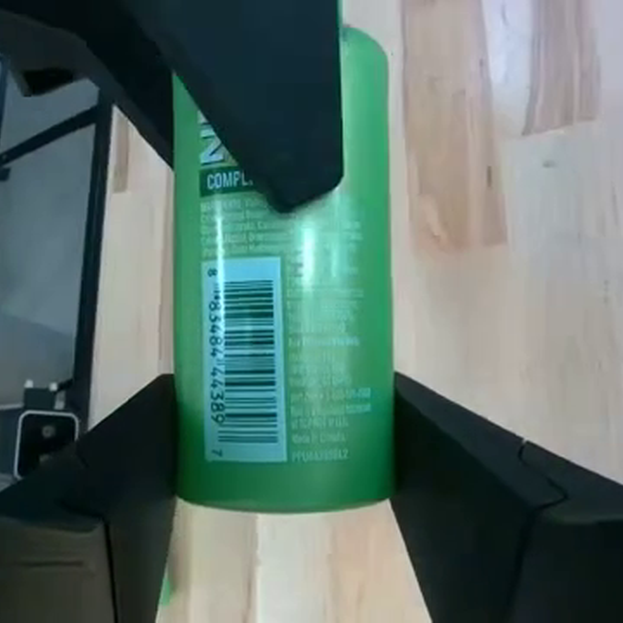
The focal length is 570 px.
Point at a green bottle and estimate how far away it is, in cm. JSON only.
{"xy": [282, 276], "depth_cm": 8.5}
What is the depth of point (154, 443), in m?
0.080
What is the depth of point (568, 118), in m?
0.245
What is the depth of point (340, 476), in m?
0.085
